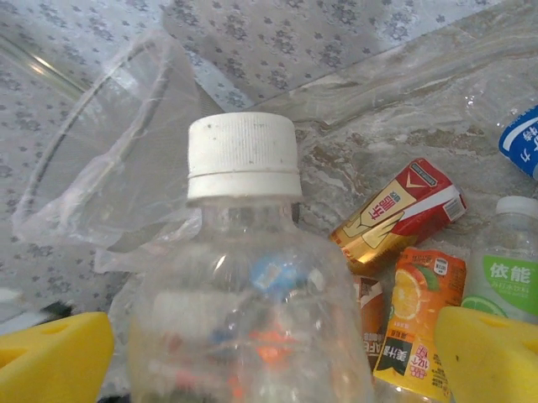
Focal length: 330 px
Question: What lateral offset separates the white cap seen at <519, 205> from the gripper's fingertips (centimetres)? No need to be exact. Use a full sentence.
Answer: Measured left/right from the fingertips, the white cap seen at <519, 205> sits 22 centimetres to the right.

Question: The white cap seen at <519, 205> is how far from the camera (centimetres)? No need to be exact. Use a full sentence.
Answer: The z-distance from the camera to the white cap seen at <519, 205> is 29 centimetres.

Question: how far is the hand from the white-and-green label seen at <513, 277> at the finger tips
In centimetres, please. No need to be exact. Use a full sentence.
Answer: The white-and-green label seen at <513, 277> is located 25 centimetres from the end effector's fingertips.

